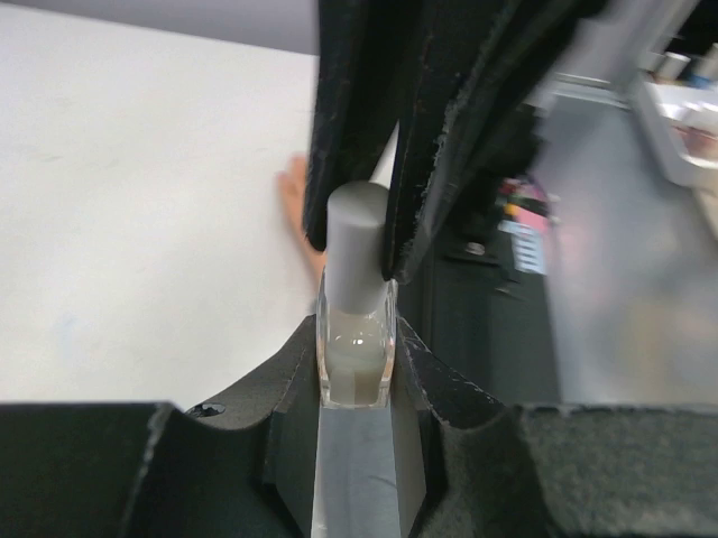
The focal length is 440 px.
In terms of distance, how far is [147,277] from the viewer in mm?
436

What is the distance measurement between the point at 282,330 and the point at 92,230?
0.233m

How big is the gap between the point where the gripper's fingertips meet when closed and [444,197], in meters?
0.065

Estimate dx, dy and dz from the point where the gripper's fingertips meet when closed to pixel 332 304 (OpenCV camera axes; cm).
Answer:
(-0.6, -1.0, -3.3)

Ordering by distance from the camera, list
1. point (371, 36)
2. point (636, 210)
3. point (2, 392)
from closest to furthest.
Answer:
point (371, 36), point (2, 392), point (636, 210)

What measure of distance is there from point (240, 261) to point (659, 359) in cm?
44.3

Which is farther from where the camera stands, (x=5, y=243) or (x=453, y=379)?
(x=5, y=243)

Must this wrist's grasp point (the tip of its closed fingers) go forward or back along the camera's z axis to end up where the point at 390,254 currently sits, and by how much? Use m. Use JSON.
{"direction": "back", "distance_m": 0.046}

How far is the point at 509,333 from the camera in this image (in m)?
0.442

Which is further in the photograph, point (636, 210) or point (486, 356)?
point (636, 210)

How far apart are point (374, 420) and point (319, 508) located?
0.264 feet

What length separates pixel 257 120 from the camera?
579 millimetres

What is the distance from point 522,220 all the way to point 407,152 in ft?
1.576

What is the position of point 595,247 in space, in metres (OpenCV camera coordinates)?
(0.279, -0.034, 0.522)

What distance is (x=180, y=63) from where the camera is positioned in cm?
62.7

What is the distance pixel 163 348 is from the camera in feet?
1.311

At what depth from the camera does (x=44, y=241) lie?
446mm

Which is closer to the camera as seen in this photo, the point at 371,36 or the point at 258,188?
the point at 371,36

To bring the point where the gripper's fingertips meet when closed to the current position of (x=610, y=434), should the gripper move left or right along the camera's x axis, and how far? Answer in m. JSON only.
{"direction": "right", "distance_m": 0.021}

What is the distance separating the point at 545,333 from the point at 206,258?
356 mm

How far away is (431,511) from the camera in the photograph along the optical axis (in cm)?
6.7

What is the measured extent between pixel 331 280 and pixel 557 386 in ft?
1.231

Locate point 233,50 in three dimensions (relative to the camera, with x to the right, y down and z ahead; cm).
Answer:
(-19.2, -33.8, 65.7)

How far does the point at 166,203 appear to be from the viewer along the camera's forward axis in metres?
0.488

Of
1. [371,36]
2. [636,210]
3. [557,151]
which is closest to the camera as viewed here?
[371,36]

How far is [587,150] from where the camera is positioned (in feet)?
2.025

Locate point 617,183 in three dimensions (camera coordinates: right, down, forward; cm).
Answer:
(34.4, -12.5, 58.7)
